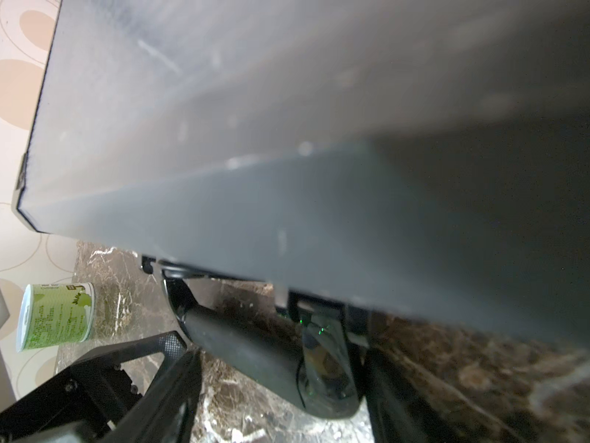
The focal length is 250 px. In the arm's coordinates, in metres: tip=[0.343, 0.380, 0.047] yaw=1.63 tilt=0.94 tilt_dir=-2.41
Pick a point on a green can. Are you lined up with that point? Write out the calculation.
Green can: pixel (55, 320)
Going straight down, the gripper lands at: (299, 355)
Gap right in the picture ≈ -0.354 m
Gap up in the picture ≈ -0.019 m (as if seen from straight overhead; perspective puts the point's pixel above the landing spot)
Picture right, in the arm's axes = (cos(yaw), sin(yaw)) = (cos(1.63), sin(1.63)) = (-0.059, 0.998)
Picture up, in the arm's axes = (-sin(yaw), cos(yaw)) = (-0.998, -0.059)
Move = gap right · picture right + gap up · picture up = -0.354 · (-0.059, 0.998) + (-0.019) · (-0.998, -0.059) = (0.040, -0.352) m
New position = tip + move = (0.343, 0.380) + (0.040, -0.352) = (0.383, 0.028) m
Distance to move = √(0.040² + (-0.352)²) = 0.354 m
Lined up (within 0.02 m)? 0.354 ≥ 0.02, so no
